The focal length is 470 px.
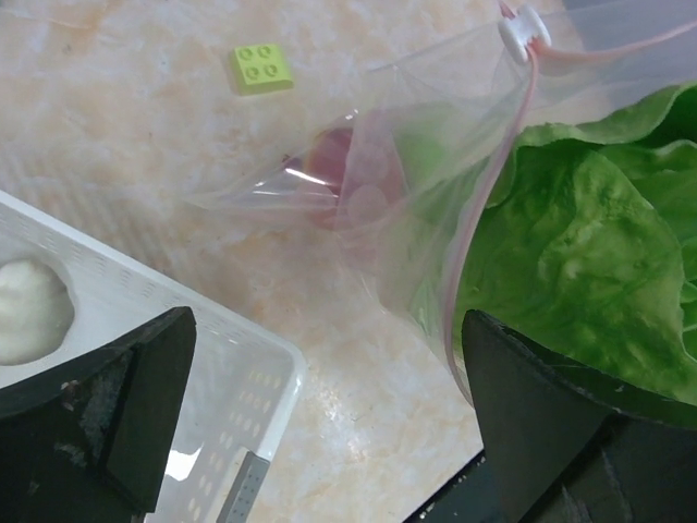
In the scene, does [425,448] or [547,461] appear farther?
[425,448]

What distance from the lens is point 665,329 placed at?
0.117m

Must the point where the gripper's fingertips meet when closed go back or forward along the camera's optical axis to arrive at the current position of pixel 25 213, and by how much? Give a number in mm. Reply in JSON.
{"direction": "forward", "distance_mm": 77}

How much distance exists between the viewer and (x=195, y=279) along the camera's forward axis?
34.0 centimetres

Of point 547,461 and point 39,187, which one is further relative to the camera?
point 39,187

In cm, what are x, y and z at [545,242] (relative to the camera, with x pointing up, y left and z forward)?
(0.5, -5.6, 13.8)

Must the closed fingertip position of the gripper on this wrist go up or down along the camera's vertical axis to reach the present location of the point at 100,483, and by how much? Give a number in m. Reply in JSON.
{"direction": "down", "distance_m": 0.023}

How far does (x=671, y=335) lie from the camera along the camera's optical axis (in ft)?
0.381

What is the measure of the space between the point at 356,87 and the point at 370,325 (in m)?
0.215

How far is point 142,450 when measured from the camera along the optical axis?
0.105m

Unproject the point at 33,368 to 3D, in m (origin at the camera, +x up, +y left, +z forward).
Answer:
(-0.068, 0.199, 0.284)

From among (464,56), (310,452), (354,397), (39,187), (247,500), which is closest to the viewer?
(247,500)

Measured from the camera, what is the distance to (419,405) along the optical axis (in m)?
0.407

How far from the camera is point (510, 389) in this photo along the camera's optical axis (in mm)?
110

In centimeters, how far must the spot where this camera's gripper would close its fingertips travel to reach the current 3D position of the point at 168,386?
5.0

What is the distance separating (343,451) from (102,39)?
1.187 ft

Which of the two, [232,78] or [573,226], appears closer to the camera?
[573,226]

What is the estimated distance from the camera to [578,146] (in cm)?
13.4

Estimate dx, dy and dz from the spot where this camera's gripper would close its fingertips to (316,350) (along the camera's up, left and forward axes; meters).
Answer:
(-0.051, 0.018, 0.224)

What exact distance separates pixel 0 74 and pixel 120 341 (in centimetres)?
30.1

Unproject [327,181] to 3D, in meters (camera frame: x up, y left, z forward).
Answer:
(0.068, 0.019, 0.400)

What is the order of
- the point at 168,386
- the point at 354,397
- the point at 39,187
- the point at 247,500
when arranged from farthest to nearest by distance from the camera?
the point at 354,397, the point at 39,187, the point at 247,500, the point at 168,386

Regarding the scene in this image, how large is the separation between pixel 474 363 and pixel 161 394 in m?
0.086

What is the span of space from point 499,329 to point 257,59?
32.3 centimetres

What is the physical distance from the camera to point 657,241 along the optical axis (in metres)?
0.120

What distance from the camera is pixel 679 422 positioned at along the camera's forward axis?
6.8cm

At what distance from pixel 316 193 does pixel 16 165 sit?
21.6 centimetres
